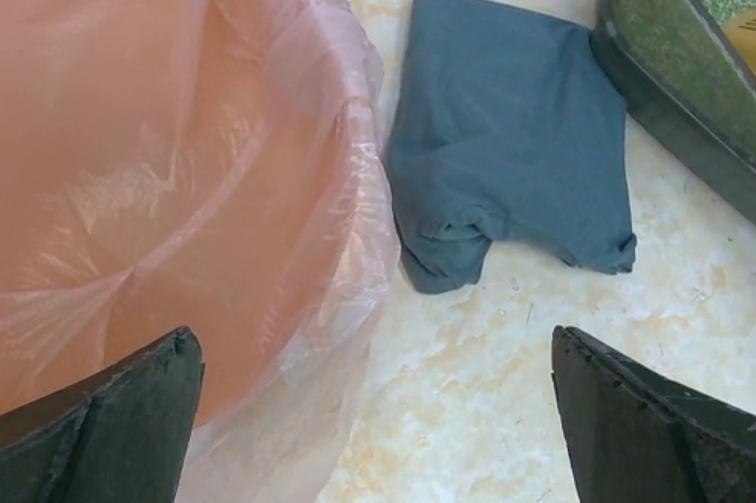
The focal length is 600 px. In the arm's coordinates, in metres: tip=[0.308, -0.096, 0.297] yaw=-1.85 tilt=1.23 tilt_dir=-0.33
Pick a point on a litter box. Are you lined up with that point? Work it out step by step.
Litter box: at (687, 86)
Spot straight below the gripper: (334, 436)
Gap right in the image ≈ 0.255 m
Gap up in the image ≈ 0.246 m
Image right, in the arm's axes = (cos(yaw), sin(yaw)) = (cos(-1.85), sin(-1.85)) = (-0.276, -0.961)
Image up, in the arm's axes = (-sin(yaw), cos(yaw)) = (0.961, -0.276)
Move = gap right × image right + gap up × image up = 0.255 × (-0.276, -0.961) + 0.246 × (0.961, -0.276) = (0.166, -0.313) m
Goal = tip + move = (0.308, -0.096) + (0.166, -0.313) = (0.474, -0.409) m
Length of the move = √(0.166² + (-0.313)²) = 0.354 m
Lined up (within 0.02 m)? 0.354 ≥ 0.02, so no
